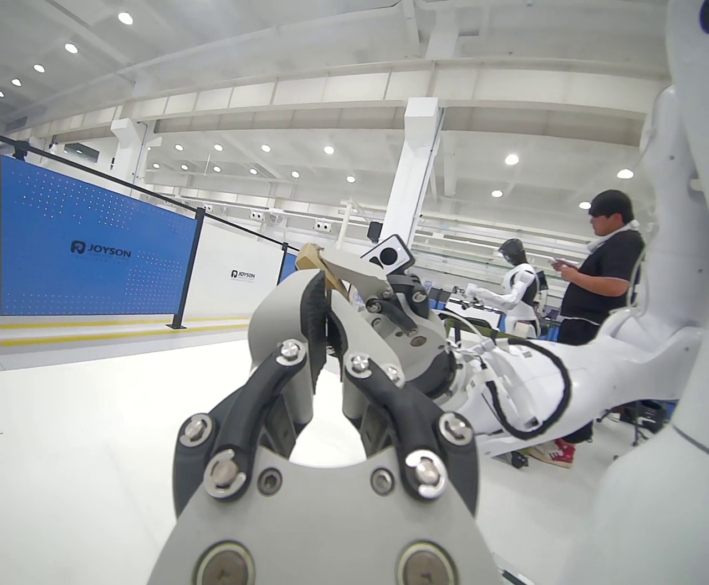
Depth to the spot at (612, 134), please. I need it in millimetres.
Its depth is about 3517 millimetres.
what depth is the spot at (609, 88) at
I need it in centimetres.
Roughly 291 centimetres.
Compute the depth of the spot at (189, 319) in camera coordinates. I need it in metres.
Depth: 2.55 metres.
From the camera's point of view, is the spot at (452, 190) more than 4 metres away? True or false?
true
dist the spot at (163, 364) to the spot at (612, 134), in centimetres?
Just about 592 centimetres.
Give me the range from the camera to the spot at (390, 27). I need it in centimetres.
Somewhere near 372 centimetres.
